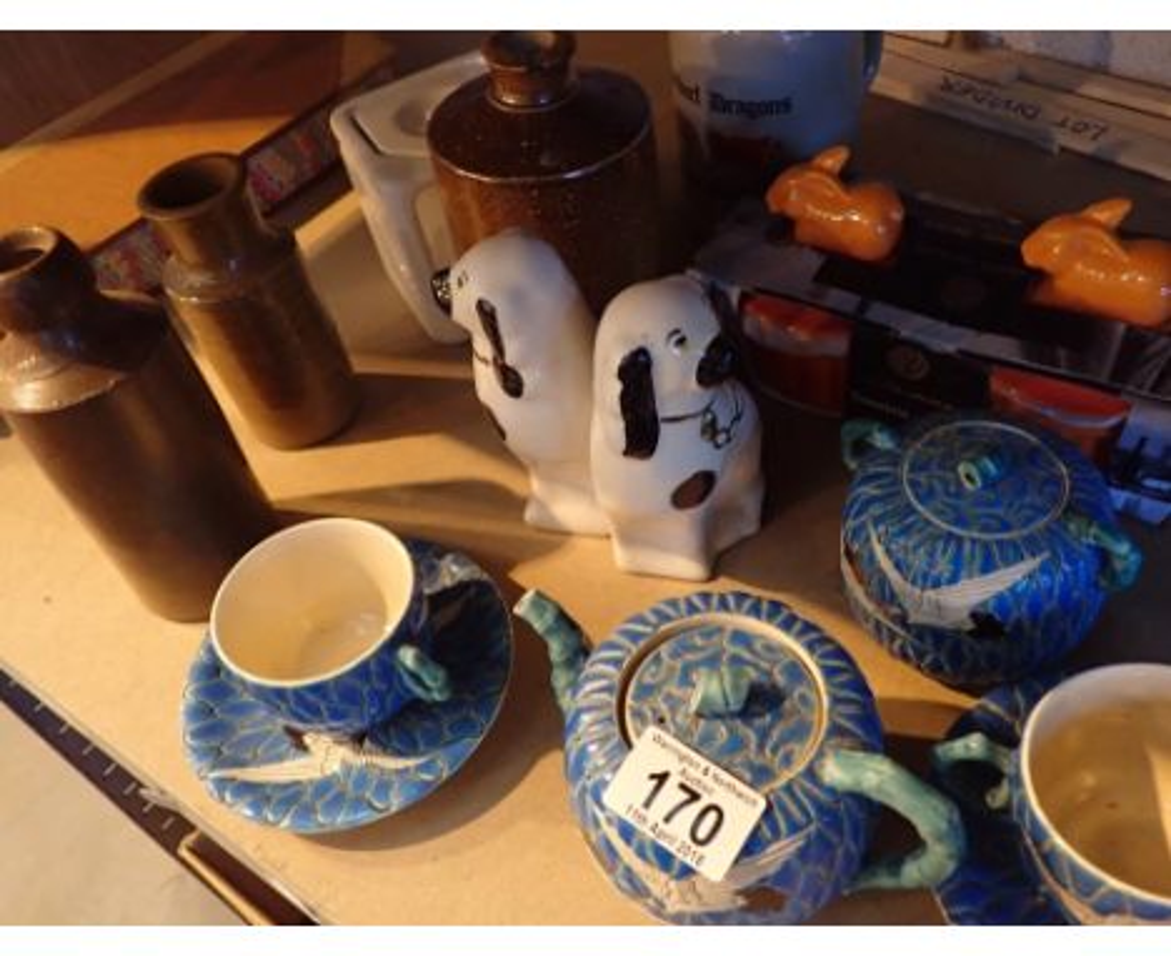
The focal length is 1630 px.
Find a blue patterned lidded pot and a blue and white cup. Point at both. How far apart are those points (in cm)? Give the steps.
Blue patterned lidded pot: pixel (751, 737), depth ≈ 52.8 cm
Blue and white cup: pixel (329, 626), depth ≈ 65.1 cm
Difference across the image ≈ 15.8 cm
Depth difference = 65.1 − 52.8 = 12.3 cm
Total distance = √(difference across the image² + depth difference²) = √(15.8² + 12.3²) = 20.0 cm
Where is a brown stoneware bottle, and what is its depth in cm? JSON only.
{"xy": [248, 304], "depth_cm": 67.6}
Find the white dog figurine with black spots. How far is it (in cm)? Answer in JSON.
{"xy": [671, 431], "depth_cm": 60.5}
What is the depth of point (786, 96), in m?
0.739
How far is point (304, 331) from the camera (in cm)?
70.5
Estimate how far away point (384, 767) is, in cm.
60.9
